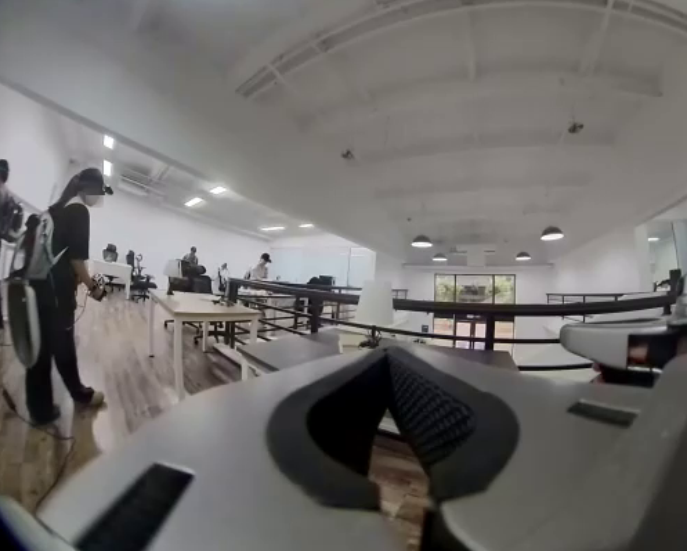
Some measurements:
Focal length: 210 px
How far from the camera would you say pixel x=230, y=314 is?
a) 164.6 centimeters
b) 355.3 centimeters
a
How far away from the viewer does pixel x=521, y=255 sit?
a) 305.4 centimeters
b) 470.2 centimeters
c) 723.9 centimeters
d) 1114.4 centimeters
b
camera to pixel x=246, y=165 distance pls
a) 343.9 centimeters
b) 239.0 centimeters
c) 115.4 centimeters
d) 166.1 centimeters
b
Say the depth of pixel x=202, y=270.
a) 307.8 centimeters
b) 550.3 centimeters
a
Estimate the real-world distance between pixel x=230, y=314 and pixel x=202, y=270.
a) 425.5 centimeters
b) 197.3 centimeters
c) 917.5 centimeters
b
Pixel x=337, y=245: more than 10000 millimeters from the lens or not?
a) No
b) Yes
a
